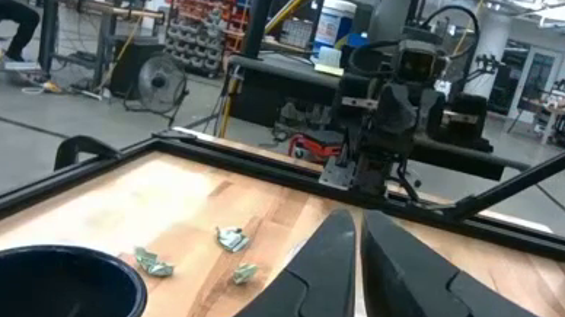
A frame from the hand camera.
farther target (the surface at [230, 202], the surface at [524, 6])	the surface at [524, 6]
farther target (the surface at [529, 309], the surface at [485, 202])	the surface at [485, 202]
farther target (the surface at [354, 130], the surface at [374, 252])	the surface at [354, 130]
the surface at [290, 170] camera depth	78.1 centimeters
